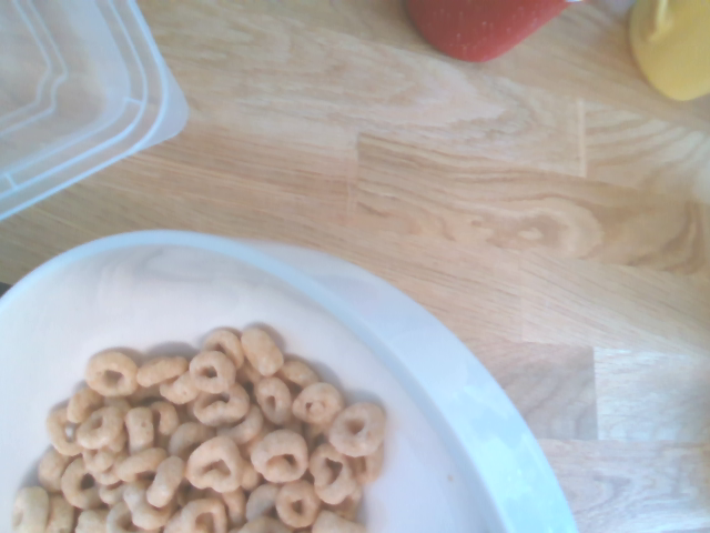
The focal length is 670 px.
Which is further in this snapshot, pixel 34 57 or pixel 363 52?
pixel 363 52

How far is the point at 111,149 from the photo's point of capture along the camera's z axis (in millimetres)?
287

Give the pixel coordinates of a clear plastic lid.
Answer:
(77, 89)

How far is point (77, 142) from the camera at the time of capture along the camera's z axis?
0.28 metres

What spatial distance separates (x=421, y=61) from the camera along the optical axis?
0.37 metres

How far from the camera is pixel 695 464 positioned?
1.308ft

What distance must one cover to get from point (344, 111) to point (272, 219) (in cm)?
7.1

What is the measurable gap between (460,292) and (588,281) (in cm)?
8.8

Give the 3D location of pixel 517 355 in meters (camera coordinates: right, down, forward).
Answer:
(0.086, 0.050, 0.359)

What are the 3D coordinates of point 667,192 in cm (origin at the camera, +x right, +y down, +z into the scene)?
(19.7, -4.4, 43.0)

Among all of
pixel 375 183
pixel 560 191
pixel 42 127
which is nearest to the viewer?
pixel 42 127

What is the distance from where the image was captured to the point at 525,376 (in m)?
0.36

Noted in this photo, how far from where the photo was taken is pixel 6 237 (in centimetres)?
26.6

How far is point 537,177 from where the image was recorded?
15.25 inches

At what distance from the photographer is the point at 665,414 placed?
39.5cm

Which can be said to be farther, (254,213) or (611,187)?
(611,187)

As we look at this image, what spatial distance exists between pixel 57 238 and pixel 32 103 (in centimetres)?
5.7

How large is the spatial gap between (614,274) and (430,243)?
4.89 inches
